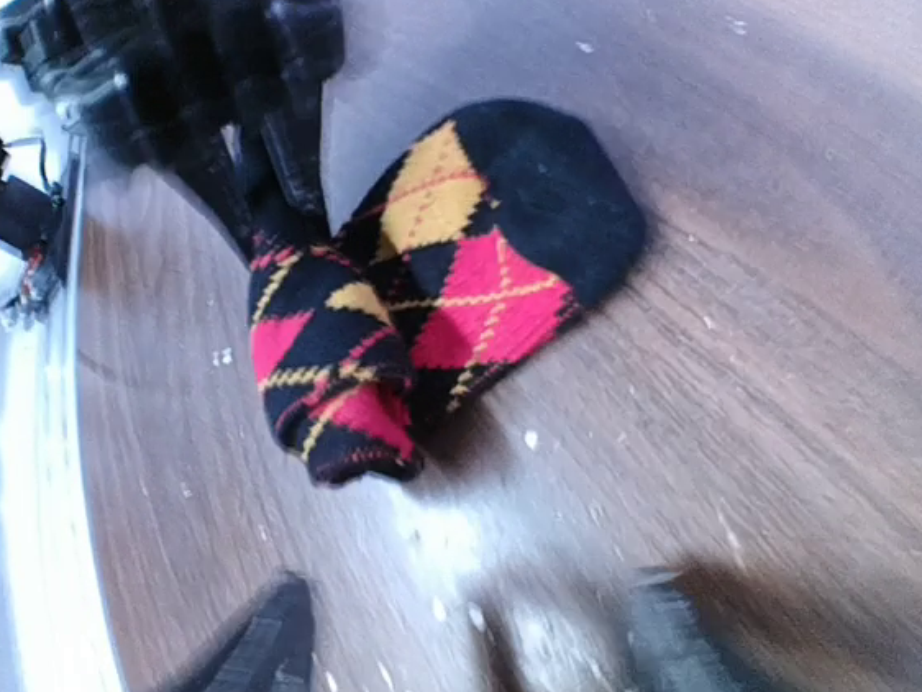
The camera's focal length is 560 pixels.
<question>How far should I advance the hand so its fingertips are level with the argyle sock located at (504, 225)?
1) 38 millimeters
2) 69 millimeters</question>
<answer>2) 69 millimeters</answer>
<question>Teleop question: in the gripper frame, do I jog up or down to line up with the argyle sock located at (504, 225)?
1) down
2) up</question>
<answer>2) up</answer>
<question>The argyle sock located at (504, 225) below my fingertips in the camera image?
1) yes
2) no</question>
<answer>2) no</answer>
